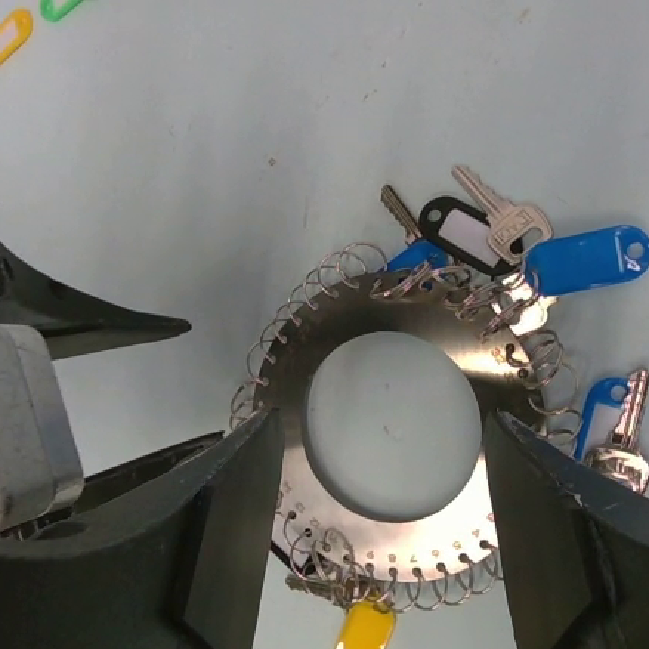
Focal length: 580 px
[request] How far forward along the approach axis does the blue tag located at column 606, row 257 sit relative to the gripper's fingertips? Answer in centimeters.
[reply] About 8.9 centimeters along the axis.
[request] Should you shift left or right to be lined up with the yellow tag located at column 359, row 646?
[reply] Looks like left.
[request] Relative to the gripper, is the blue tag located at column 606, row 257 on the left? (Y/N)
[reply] N
